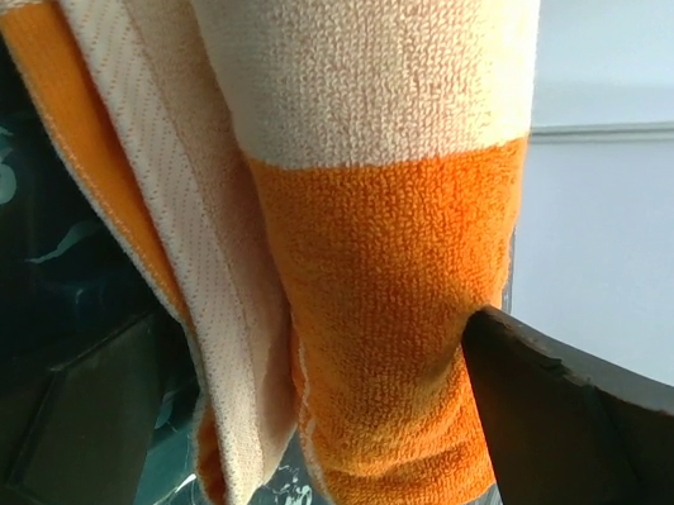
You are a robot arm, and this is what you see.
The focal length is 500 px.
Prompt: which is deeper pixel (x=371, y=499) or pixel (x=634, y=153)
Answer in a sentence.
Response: When pixel (x=371, y=499) and pixel (x=634, y=153) are compared by camera distance, the farther is pixel (x=634, y=153).

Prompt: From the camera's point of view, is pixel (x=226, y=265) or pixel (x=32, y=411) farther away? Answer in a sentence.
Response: From the camera's viewpoint, the farther of pixel (x=32, y=411) and pixel (x=226, y=265) is pixel (x=226, y=265).

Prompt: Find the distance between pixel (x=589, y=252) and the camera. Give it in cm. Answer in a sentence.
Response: Pixel (x=589, y=252) sits 101.4 centimetres from the camera.

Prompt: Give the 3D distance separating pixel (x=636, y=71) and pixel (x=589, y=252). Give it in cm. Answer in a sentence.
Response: Going straight from pixel (x=636, y=71) to pixel (x=589, y=252) covers 45.8 centimetres.

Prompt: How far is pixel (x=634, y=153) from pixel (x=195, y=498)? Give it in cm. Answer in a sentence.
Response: Measured in 3D, the distance from pixel (x=634, y=153) to pixel (x=195, y=498) is 104.9 centimetres.

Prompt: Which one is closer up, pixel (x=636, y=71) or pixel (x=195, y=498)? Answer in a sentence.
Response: Comparing pixel (x=636, y=71) and pixel (x=195, y=498), the smaller distance from the camera belongs to pixel (x=195, y=498).

